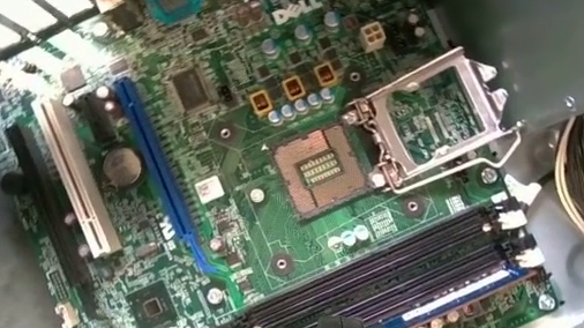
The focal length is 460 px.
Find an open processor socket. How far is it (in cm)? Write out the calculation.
Position in the image: (314, 166)
Edges: (305, 136), (335, 206)
Size in pixels = sqrt((335 - 305)^2 + (206 - 136)^2) = 76 px
Actual size ≈ 4.0 cm
Depth = focal length * actual size / size in pixels = 460 * 4.0 / 76 = 24.2 cm
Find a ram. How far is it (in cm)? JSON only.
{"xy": [453, 300], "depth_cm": 20.9}
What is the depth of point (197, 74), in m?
0.243
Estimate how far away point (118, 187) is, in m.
0.241
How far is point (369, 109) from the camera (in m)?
0.238
